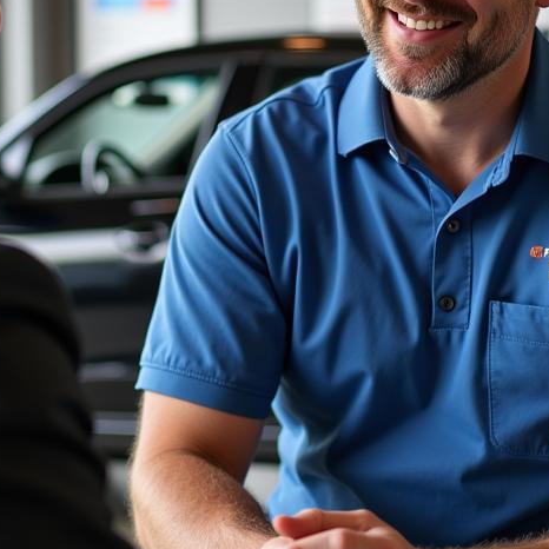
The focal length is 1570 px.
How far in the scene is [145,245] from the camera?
4.49 m

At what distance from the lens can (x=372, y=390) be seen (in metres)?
1.75

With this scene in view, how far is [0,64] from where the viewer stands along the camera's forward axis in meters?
8.10

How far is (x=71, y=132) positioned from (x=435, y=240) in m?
3.58

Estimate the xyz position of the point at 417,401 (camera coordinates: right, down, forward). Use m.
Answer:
(0.16, 0.14, 1.76)

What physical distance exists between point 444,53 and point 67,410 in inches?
41.9

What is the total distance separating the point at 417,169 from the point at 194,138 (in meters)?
2.77

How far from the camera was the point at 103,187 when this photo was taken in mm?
4602

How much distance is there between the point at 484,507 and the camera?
68.6 inches

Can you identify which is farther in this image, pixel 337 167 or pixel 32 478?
pixel 337 167

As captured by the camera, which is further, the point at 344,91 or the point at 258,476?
the point at 258,476

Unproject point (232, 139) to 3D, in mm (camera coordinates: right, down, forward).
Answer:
(-50, -162, 1889)

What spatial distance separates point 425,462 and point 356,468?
8 centimetres

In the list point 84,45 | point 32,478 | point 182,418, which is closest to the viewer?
point 32,478

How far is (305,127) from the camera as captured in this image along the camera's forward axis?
6.26 ft

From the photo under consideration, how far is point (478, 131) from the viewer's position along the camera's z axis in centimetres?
186

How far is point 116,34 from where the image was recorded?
27.0ft

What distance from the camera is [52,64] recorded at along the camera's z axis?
8.34 meters

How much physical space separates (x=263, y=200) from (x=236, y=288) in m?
0.11

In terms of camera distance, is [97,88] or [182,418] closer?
[182,418]

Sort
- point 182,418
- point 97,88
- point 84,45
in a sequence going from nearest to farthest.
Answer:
point 182,418 < point 97,88 < point 84,45

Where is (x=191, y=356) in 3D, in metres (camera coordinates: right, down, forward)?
(-0.09, 0.09, 1.78)

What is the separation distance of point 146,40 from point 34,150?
3.62 meters
